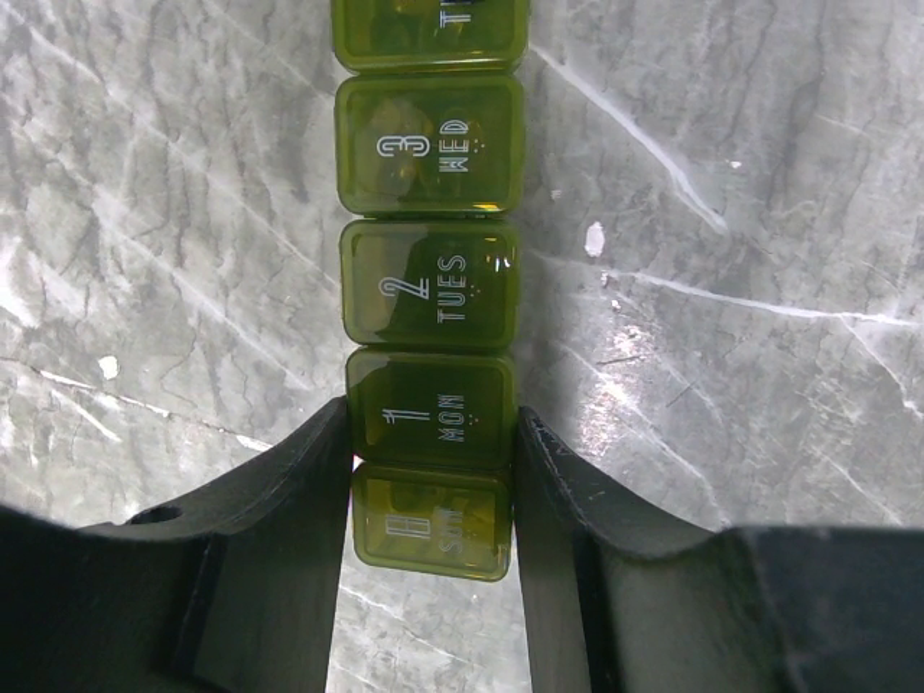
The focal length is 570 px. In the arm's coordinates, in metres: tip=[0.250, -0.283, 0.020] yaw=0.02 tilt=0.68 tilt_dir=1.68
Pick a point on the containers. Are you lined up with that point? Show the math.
Containers: at (430, 275)
Going straight down, the gripper lands at: (437, 417)
Gap right in the image ≈ 0.001 m
Gap up in the image ≈ 0.038 m
Image right, in the arm's axes = (cos(yaw), sin(yaw)) = (cos(0.02), sin(0.02)) = (1.000, 0.020)
Image up, in the arm's axes = (-sin(yaw), cos(yaw)) = (-0.020, 1.000)
Move = gap right × image right + gap up × image up = 0.001 × (1.000, 0.020) + 0.038 × (-0.020, 1.000) = (0.000, 0.038) m
Target = tip + move = (0.250, -0.283) + (0.000, 0.038) = (0.250, -0.245) m
Distance to move = √(0.000² + 0.038²) = 0.038 m
Lined up (within 0.02 m)? 0.038 ≥ 0.02, so no
